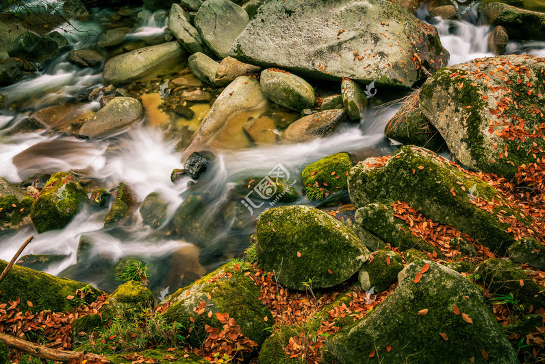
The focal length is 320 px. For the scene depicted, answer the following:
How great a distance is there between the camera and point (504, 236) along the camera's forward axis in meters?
4.36

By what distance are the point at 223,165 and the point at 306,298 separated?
188 inches

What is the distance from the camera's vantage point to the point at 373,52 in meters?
8.98

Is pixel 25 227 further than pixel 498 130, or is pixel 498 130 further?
pixel 25 227

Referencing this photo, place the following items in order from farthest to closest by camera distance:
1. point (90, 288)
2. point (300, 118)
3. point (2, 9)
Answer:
point (2, 9)
point (300, 118)
point (90, 288)

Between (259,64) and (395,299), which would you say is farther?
(259,64)

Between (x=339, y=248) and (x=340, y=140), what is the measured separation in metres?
4.65

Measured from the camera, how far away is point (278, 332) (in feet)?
12.0

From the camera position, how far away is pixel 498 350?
258 cm

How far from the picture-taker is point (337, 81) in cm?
968

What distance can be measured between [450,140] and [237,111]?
18.5 feet

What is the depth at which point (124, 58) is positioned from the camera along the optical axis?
38.6 feet

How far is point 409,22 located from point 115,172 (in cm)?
949

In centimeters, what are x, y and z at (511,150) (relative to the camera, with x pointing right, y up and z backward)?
(418, 55, -568)

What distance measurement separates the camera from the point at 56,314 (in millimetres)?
4115

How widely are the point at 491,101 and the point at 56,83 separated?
1394cm

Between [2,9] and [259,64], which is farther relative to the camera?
[2,9]

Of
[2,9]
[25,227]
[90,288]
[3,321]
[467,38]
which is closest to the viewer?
[3,321]

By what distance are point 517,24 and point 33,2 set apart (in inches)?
758

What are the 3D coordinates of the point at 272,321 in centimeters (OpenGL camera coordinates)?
(-1, -182, -412)

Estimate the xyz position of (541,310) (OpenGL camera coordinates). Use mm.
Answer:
(2779, -1331, -3296)

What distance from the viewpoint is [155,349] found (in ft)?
11.5

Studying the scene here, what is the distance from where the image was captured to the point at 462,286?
276cm
